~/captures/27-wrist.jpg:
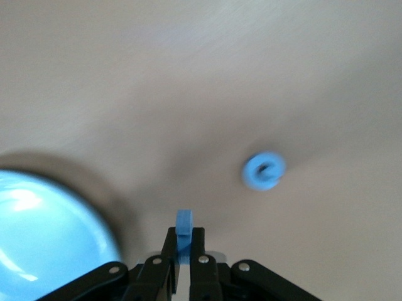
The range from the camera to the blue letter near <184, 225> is 0.137 metres.
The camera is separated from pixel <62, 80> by 0.195 metres.
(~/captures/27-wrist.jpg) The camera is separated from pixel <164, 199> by 0.226 metres.
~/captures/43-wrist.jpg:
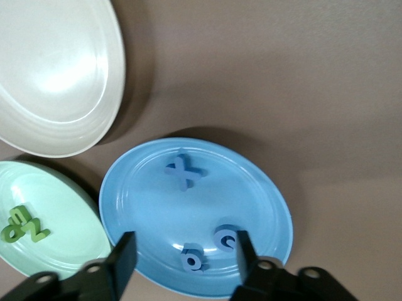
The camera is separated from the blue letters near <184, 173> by 0.236 metres.
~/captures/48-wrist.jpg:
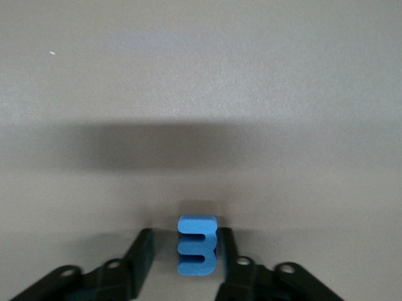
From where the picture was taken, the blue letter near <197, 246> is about 0.142 metres away.
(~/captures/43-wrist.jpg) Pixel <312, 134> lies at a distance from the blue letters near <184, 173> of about 0.121 metres.
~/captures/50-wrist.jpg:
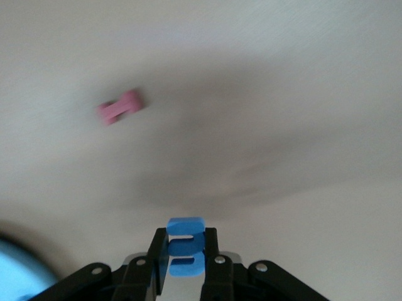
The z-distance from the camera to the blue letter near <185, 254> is 0.144 metres.
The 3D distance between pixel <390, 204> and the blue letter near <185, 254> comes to 0.166 metres.
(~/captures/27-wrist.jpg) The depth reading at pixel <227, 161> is 0.210 metres.
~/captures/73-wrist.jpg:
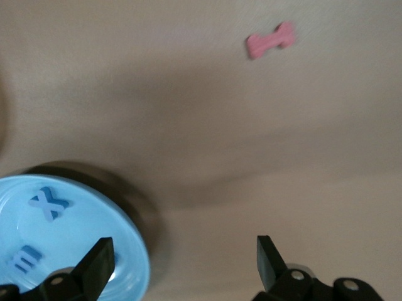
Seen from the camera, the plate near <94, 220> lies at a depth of 0.250 metres.
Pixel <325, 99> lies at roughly 0.194 metres from the camera.
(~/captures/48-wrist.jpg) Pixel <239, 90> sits 0.140 metres from the camera.
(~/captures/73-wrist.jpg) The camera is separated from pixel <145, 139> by 0.217 metres.
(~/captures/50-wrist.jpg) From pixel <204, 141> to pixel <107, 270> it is 0.111 metres.
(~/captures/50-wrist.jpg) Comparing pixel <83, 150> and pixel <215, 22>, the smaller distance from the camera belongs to pixel <215, 22>.
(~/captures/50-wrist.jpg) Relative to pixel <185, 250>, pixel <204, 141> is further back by 0.047 metres.
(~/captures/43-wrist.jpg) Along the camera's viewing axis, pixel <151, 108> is 0.229 metres out.
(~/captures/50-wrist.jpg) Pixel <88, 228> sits 0.235 metres from the camera.
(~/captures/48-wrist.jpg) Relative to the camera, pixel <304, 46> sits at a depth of 0.137 metres.
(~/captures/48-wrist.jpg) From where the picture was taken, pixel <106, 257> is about 0.151 metres away.
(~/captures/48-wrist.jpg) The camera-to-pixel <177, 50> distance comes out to 0.137 metres.
